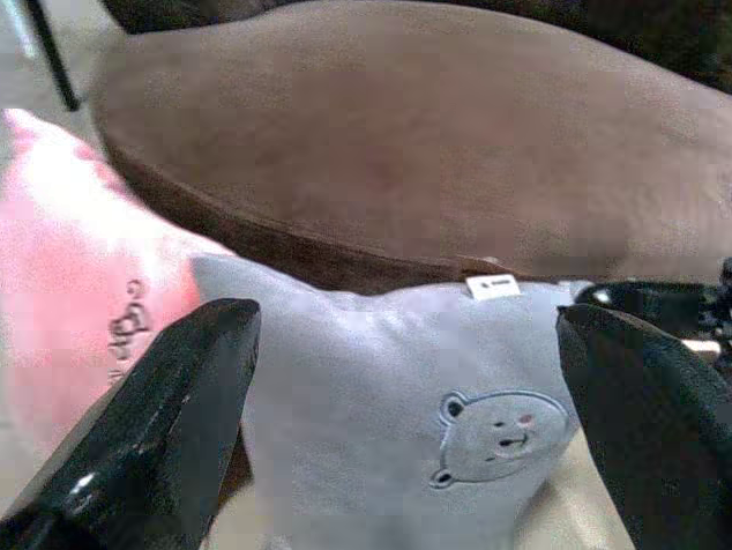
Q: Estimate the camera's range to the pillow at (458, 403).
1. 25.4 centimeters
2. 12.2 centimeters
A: 1
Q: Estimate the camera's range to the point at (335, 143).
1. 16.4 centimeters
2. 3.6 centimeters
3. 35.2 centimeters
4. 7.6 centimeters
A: 3
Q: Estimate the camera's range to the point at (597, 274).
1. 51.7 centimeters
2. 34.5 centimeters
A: 2
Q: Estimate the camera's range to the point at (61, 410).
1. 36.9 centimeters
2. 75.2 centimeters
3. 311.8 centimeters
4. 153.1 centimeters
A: 1
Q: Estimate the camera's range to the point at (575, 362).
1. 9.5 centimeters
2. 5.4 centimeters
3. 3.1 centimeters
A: 1
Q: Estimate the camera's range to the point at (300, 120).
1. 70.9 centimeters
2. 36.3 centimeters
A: 2
